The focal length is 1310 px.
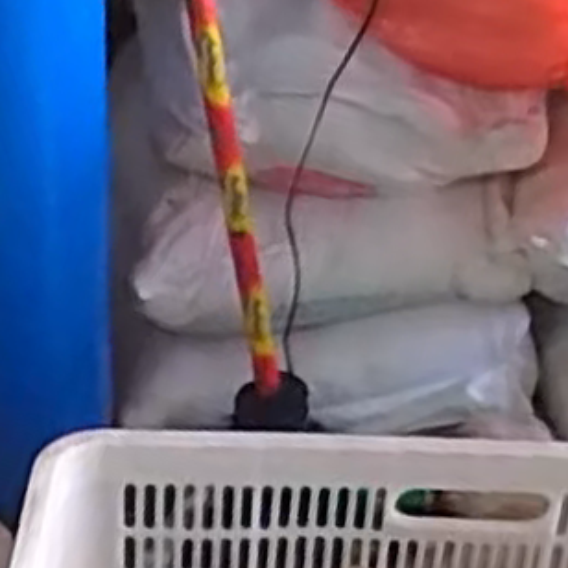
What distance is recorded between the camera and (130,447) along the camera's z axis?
90.1cm

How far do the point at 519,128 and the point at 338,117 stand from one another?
184 mm

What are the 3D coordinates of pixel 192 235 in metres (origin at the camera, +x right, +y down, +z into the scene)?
(-0.090, -0.048, 1.311)

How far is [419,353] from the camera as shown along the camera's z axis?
4.568 feet

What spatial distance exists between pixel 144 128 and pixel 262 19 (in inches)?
7.30

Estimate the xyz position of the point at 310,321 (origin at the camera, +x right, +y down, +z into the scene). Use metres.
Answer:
(0.029, 0.040, 1.389)

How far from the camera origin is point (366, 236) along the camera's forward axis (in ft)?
4.517

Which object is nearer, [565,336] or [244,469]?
[244,469]

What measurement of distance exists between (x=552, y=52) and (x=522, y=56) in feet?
0.098

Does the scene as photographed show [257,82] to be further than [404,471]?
Yes

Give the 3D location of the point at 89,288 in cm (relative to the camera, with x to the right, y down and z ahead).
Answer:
(-19.1, 0.5, 130.1)

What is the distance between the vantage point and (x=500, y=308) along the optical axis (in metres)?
1.401

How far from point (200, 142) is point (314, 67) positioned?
13.7 cm

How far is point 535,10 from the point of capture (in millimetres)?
1221

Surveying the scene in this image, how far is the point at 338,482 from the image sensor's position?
3.013ft

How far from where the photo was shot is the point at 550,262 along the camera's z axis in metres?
1.368

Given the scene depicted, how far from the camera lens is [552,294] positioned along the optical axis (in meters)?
1.400

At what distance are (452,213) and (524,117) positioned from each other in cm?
12.9

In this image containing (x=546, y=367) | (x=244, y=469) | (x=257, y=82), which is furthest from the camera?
(x=546, y=367)

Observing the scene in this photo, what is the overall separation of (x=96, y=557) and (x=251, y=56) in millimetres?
620

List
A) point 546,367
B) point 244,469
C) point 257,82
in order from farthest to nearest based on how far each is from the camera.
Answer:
1. point 546,367
2. point 257,82
3. point 244,469

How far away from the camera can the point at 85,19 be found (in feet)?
3.896
